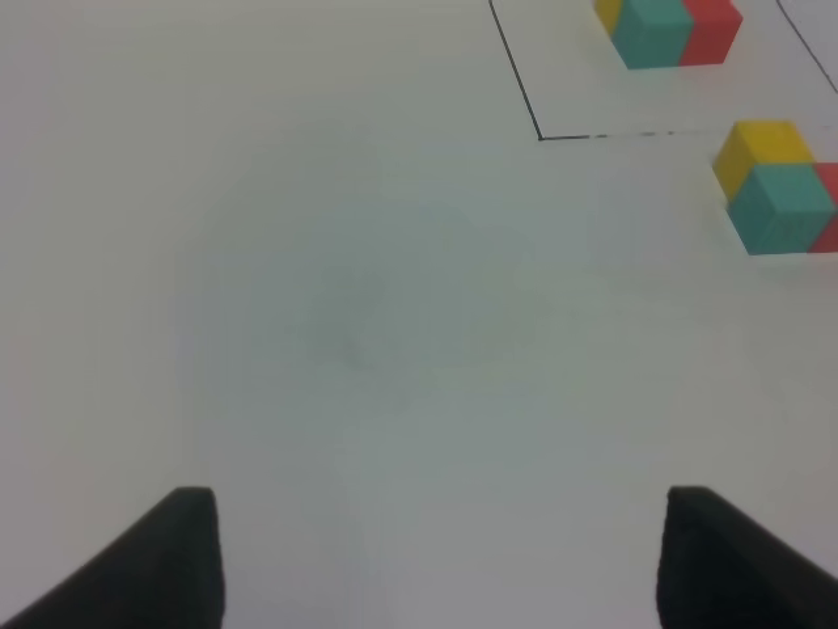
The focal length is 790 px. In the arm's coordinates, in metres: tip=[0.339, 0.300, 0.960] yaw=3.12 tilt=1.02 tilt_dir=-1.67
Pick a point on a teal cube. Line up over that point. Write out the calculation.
Teal cube: at (781, 210)
Where the gripper would land: below the picture
Offset right in the picture ≈ 0.226 m
Offset up in the picture ≈ 0.266 m
Picture right, in the arm's axes = (cos(yaw), sin(yaw)) = (cos(3.12), sin(3.12)) = (-1.000, 0.022)
Picture up, in the arm's axes = (-sin(yaw), cos(yaw)) = (-0.022, -1.000)
Move = offset right × picture right + offset up × picture up = 0.226 × (-1.000, 0.022) + 0.266 × (-0.022, -1.000) = (-0.232, -0.261) m
Goal = tip + move = (0.339, 0.300) + (-0.232, -0.261) = (0.107, 0.039) m
Distance to move = √((-0.232)² + (-0.261)²) = 0.349 m
Lined up before moving (within 0.02 m)? 0.349 ≥ 0.02, so no
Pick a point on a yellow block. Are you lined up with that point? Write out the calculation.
Yellow block: at (754, 143)
Where the gripper would land: below the picture
Offset right in the picture ≈ 0.224 m
Offset up in the picture ≈ 0.321 m
Picture right, in the arm's axes = (cos(yaw), sin(yaw)) = (cos(3.12), sin(3.12)) = (-1.000, 0.022)
Picture up, in the arm's axes = (-sin(yaw), cos(yaw)) = (-0.022, -1.000)
Move = offset right × picture right + offset up × picture up = 0.224 × (-1.000, 0.022) + 0.321 × (-0.022, -1.000) = (-0.231, -0.316) m
Goal = tip + move = (0.339, 0.300) + (-0.231, -0.316) = (0.108, -0.016) m
Distance to move = √((-0.231)² + (-0.316)²) = 0.391 m
Lined up (within 0.02 m)? 0.391 ≥ 0.02, so no
